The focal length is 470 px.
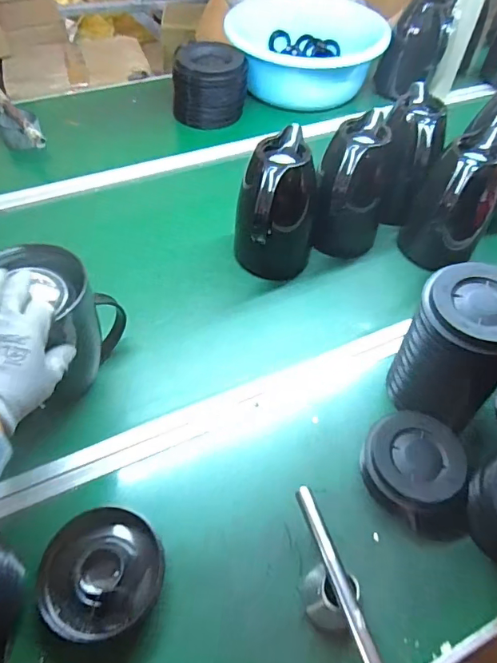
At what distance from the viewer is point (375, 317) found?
2.350 ft

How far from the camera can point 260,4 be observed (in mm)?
1221

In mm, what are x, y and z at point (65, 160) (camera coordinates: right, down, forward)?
(-418, -390, 1066)

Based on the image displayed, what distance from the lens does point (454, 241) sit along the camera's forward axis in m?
0.757

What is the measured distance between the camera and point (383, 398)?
2.120ft

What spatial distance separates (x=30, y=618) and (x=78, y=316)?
0.319m

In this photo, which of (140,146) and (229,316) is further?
(140,146)

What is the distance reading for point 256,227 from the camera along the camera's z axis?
0.644m

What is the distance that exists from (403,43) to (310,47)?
0.845 feet

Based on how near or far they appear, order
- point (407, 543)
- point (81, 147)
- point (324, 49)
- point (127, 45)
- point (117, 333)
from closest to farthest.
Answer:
1. point (407, 543)
2. point (117, 333)
3. point (81, 147)
4. point (324, 49)
5. point (127, 45)

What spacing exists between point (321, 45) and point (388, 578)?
4.056ft

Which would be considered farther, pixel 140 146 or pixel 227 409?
pixel 140 146

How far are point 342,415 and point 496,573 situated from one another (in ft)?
0.790

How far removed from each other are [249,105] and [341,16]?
0.401m

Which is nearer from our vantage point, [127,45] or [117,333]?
[117,333]

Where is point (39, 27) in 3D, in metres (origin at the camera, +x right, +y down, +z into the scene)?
(-0.700, -1.018, 1.561)

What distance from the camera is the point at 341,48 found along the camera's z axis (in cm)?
121.1

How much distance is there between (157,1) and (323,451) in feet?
8.293

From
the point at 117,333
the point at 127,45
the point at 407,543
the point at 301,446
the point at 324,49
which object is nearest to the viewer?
the point at 407,543

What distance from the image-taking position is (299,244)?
722 millimetres

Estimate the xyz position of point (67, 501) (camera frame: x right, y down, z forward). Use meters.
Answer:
(-0.211, 0.198, 0.544)

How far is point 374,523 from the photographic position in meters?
0.544

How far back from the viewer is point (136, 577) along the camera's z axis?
0.478m
